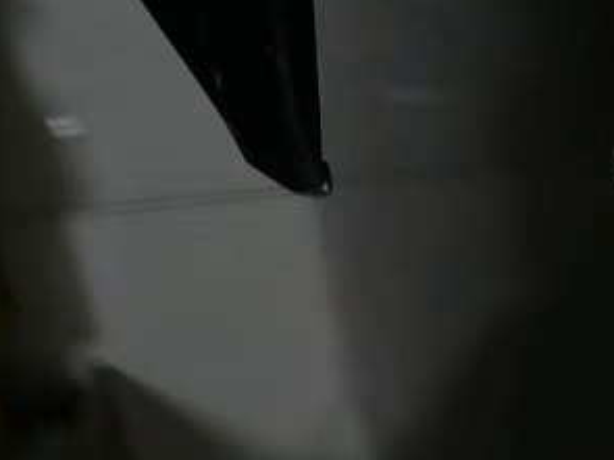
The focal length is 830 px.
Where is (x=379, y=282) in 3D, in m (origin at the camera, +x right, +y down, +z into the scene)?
(0.077, 0.054, 0.859)

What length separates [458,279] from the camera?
866 millimetres

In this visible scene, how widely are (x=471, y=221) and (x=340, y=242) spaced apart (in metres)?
0.139

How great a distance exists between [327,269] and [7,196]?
31.1 centimetres

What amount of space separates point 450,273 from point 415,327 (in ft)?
0.227

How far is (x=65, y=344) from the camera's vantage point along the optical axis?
33.80 inches

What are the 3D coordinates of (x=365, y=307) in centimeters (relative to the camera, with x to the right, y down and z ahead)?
(6.1, 8.0, 86.0)

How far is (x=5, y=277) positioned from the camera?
0.831 m

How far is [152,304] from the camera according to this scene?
84.7 centimetres

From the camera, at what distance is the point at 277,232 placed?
83.0 cm

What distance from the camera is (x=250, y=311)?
2.789 feet

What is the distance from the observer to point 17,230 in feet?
2.708

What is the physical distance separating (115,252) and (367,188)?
255 mm

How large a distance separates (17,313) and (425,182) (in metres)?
0.426

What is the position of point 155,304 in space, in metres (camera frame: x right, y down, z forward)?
(-0.150, 0.076, 0.847)

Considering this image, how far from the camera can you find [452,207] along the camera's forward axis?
854 mm

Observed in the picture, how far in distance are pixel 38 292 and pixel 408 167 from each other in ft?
1.271

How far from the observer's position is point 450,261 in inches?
34.04
